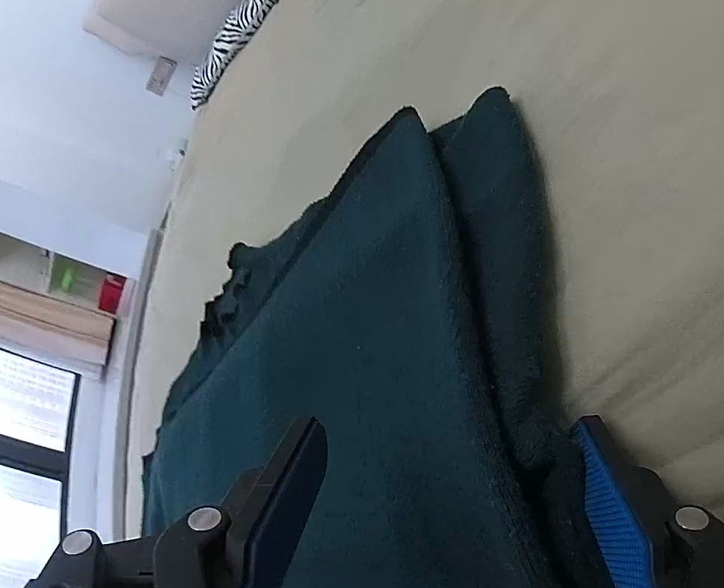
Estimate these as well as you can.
the sweater seen at (x=369, y=350) distance from viewpoint: 17.2 centimetres
straight-line distance the sweater seen at (x=369, y=350) to point (x=100, y=284): 308.7 centimetres
depth reading for point (x=217, y=7): 161.1 centimetres
closer to viewer point (x=309, y=407) vs point (x=516, y=473): point (x=516, y=473)
distance to point (x=100, y=284) minus distance to point (x=714, y=16): 265.3 centimetres
point (x=668, y=288) to point (x=217, y=7) straight line: 201.6 centimetres
point (x=516, y=473) to point (x=309, y=407) dist: 10.6 centimetres
